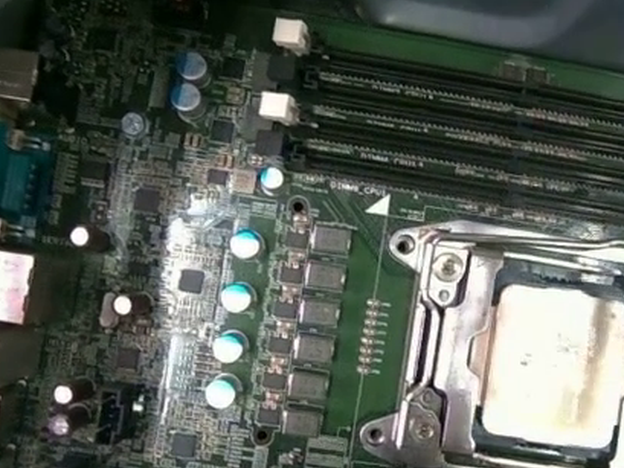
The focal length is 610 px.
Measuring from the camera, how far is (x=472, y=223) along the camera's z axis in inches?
6.92

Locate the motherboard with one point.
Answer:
(192, 346)

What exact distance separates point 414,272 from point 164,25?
0.340 ft

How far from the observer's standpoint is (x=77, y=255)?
0.177m

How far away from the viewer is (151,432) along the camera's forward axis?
0.574ft

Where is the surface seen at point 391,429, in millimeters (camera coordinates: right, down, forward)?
(23, 57, 171)

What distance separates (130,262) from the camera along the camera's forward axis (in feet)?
0.587

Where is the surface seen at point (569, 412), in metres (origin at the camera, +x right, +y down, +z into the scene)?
(0.074, 0.051, 0.163)

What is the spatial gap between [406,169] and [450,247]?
0.026 m

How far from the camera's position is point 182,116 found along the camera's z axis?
0.596ft

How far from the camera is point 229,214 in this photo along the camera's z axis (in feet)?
0.589

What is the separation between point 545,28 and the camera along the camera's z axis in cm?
17.0

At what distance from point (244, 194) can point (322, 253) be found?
1.12 inches

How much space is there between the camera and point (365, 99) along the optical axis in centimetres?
17.8

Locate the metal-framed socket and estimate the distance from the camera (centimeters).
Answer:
(424,346), 17.0 centimeters

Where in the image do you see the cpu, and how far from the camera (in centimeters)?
(554, 362), 16.5 centimeters

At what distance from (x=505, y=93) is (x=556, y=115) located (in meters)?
0.017
